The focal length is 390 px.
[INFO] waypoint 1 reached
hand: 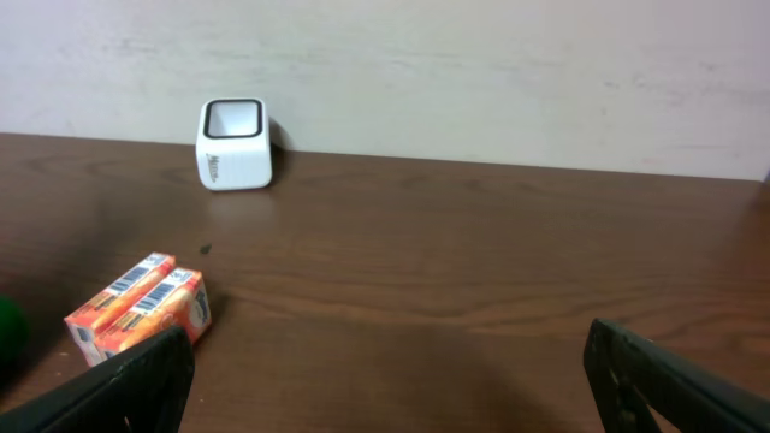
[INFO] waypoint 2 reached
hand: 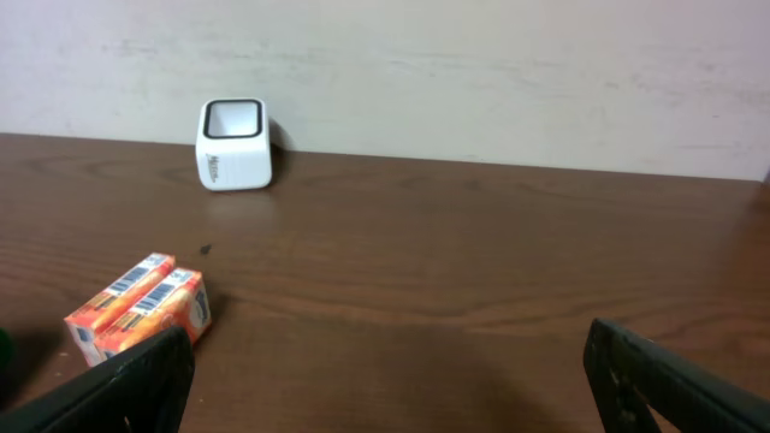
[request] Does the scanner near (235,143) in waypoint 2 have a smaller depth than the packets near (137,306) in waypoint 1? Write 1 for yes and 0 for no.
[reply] 0
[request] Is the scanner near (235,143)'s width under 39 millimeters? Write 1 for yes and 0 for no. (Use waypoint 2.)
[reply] 0
